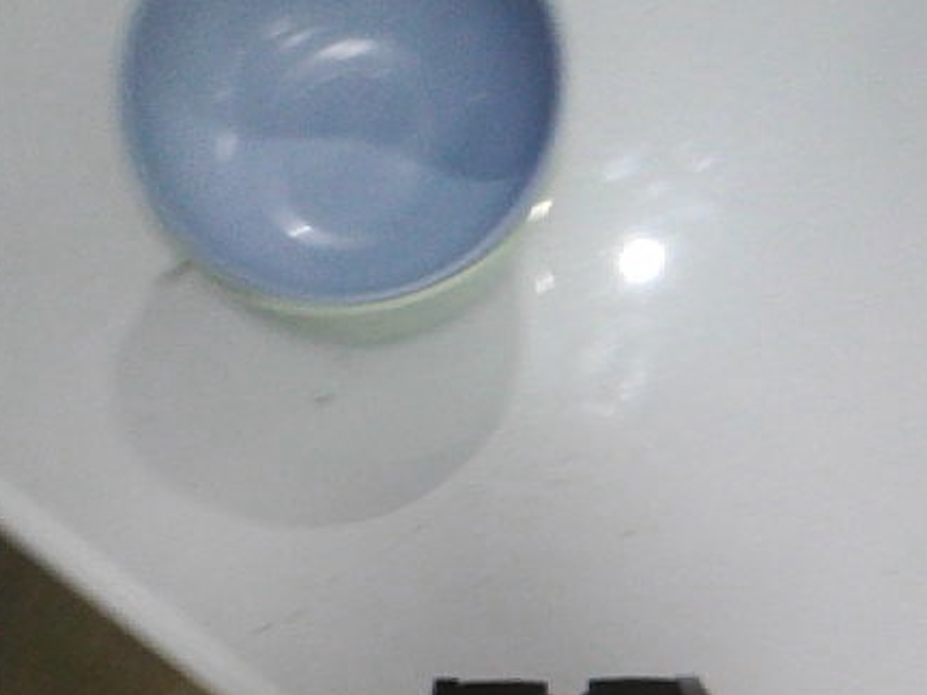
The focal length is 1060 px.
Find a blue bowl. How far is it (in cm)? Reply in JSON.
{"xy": [340, 130], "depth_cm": 39.7}
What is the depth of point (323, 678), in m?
0.33
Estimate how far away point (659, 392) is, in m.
0.37
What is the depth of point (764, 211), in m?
0.40
